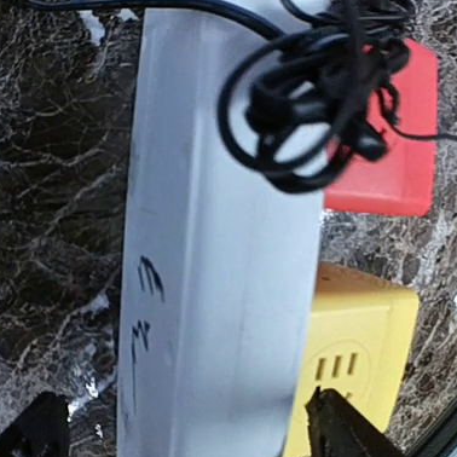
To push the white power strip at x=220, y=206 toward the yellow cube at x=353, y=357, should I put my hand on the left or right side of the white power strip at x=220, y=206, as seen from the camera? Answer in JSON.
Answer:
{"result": "left"}
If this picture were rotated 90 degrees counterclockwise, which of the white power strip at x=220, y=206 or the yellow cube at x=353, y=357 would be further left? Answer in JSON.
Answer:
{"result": "the white power strip"}
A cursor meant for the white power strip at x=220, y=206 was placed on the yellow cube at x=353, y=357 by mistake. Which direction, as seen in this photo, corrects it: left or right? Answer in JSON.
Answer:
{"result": "left"}
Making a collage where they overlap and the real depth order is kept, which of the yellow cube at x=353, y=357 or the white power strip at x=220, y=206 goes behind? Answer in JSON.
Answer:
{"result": "the yellow cube"}
